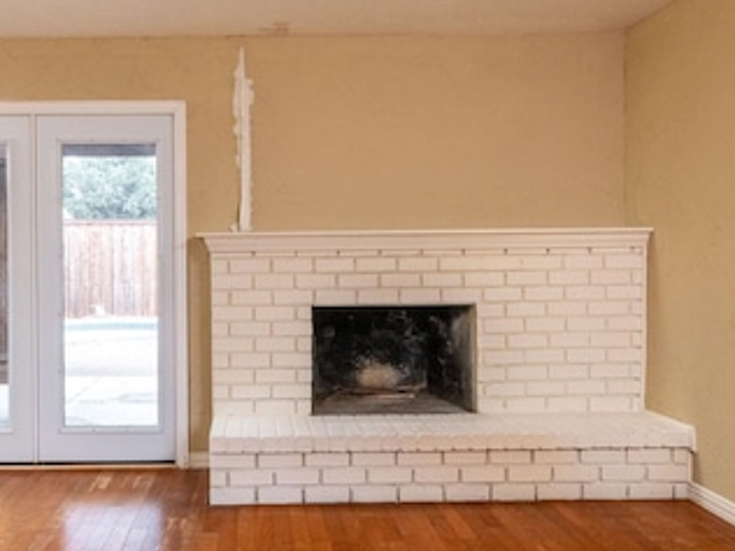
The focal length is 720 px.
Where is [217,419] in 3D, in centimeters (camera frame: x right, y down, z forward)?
(-78, 74, 359)

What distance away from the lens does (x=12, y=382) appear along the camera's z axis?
3694mm

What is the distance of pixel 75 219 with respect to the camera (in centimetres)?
373

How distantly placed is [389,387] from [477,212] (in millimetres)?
1150

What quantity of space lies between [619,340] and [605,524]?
1067 millimetres

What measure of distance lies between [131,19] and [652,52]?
2.63 metres

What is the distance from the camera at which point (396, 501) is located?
11.2ft

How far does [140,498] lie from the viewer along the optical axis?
3316 mm

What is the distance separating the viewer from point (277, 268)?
3.75 meters

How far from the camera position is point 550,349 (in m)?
3.95

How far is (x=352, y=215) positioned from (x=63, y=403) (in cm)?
190

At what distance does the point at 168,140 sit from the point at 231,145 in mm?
344

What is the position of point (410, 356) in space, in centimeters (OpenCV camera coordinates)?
(24, 49, 438)

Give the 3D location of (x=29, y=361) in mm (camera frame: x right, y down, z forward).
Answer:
(-1857, 473, 3699)

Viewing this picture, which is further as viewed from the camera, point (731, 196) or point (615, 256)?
point (615, 256)

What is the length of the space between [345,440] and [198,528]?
787 mm

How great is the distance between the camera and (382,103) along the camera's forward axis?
3.96 metres

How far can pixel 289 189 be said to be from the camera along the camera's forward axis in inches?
153

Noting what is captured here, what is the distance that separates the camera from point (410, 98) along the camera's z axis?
3.99 m
